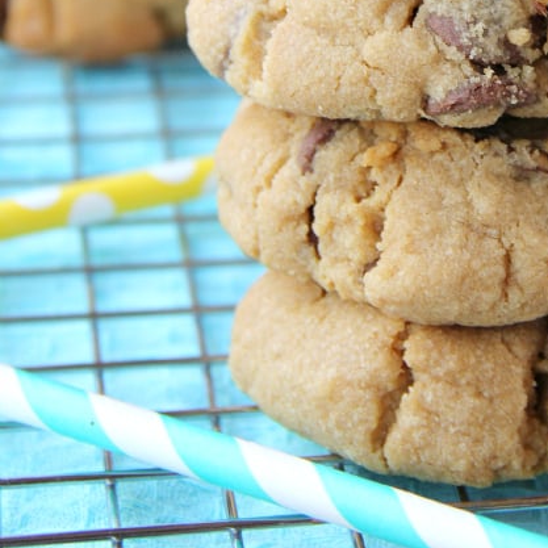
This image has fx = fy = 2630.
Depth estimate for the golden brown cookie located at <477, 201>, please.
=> 32.6 cm.
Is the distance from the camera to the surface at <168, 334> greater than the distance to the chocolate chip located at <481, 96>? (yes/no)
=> Yes.
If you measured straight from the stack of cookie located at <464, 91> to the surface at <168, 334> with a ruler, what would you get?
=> 7.8 cm.
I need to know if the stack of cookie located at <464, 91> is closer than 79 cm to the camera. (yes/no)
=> Yes.
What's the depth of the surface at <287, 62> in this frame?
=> 32.4 cm.
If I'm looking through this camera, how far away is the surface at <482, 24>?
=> 31.8 cm.
